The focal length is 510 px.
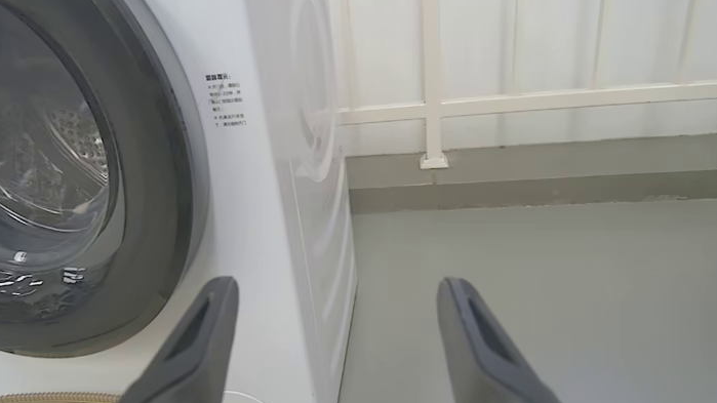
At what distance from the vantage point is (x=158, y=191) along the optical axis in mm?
414

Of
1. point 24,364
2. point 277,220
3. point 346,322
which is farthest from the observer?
point 346,322

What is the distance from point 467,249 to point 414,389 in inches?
15.82

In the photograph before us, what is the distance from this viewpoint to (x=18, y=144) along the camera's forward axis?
1.593 feet

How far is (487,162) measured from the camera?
1.21 metres

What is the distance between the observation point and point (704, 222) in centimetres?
104.2

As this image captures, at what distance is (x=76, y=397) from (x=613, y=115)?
1221 mm

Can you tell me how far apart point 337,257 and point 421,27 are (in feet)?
2.03

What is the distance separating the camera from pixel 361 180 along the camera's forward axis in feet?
3.72

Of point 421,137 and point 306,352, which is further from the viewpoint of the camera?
point 421,137

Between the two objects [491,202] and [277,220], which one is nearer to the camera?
[277,220]

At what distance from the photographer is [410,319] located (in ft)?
2.78

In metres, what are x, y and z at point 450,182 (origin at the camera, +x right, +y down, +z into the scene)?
(0.204, -0.042, 1.123)

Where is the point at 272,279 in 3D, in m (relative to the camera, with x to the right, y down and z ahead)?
(-0.086, 0.078, 0.494)

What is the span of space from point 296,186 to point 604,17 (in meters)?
0.88

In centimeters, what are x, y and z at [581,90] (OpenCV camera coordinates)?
(48.9, -24.3, 113.2)

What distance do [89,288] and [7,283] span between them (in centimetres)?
9.3

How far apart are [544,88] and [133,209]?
99.3 cm

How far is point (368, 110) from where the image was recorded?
3.683 ft

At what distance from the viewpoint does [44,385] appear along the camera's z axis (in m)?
0.59

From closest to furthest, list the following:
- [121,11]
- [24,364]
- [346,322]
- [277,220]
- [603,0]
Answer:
[121,11] < [277,220] < [24,364] < [346,322] < [603,0]

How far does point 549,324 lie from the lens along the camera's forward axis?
0.80 m

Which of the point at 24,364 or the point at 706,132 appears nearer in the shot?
the point at 24,364
